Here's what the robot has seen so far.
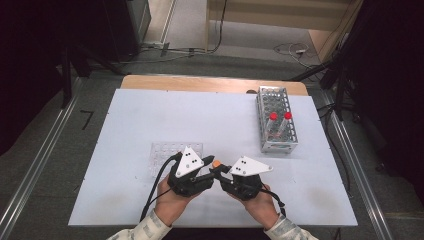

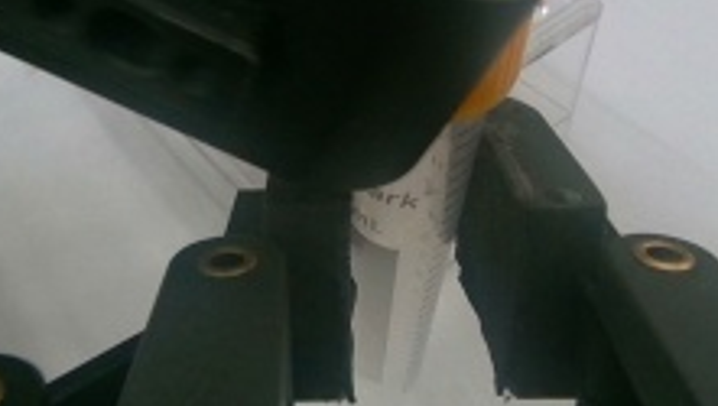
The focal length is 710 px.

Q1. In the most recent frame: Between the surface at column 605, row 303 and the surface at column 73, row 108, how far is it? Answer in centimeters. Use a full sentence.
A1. The surface at column 73, row 108 and the surface at column 605, row 303 are 23.5cm apart.

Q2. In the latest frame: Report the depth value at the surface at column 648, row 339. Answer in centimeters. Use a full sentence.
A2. From where the picture was taken, the surface at column 648, row 339 is about 6.3cm away.

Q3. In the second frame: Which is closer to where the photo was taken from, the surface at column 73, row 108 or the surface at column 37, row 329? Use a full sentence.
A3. Between the surface at column 73, row 108 and the surface at column 37, row 329, the lens is nearest to the surface at column 37, row 329.

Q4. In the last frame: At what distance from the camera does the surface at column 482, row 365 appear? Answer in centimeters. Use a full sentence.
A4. Looking through the camera, the surface at column 482, row 365 is about 19.7cm away.

